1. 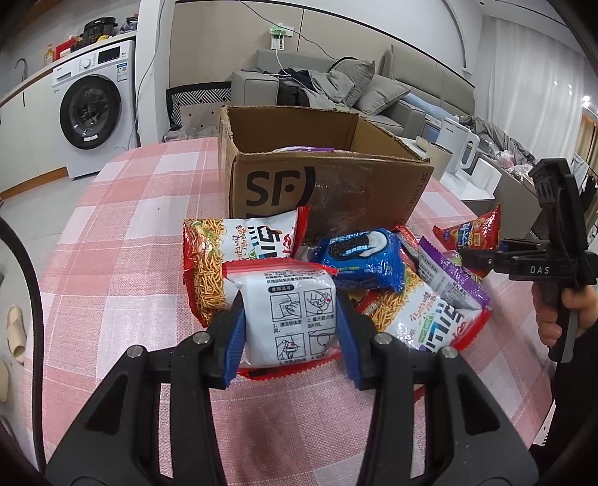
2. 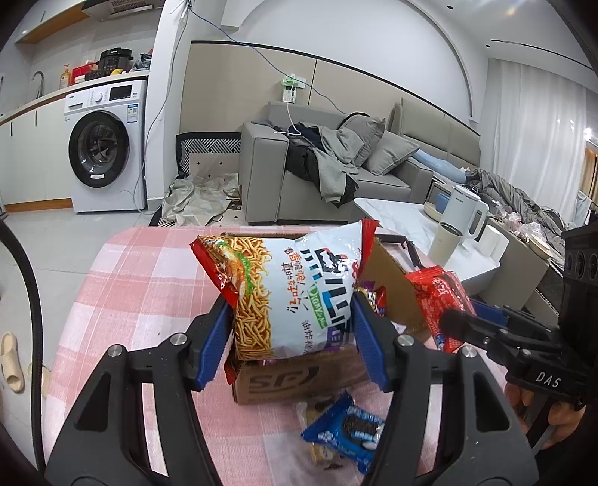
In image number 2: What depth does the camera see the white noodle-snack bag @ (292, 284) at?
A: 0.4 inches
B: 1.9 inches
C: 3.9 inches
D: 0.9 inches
C: 3.9 inches
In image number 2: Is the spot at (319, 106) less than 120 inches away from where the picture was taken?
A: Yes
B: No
A: Yes
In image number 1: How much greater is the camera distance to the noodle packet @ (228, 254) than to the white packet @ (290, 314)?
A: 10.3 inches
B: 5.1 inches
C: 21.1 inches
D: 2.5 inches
D: 2.5 inches
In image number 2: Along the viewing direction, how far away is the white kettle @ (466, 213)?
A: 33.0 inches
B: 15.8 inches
A: 33.0 inches
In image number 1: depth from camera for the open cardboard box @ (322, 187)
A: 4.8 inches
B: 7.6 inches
B: 7.6 inches
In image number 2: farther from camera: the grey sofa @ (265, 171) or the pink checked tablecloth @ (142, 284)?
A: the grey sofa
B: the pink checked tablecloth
A: the grey sofa
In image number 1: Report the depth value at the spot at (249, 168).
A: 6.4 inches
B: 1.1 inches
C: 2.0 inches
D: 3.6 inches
A: 6.4 inches
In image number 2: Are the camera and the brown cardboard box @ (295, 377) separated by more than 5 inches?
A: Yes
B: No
A: Yes
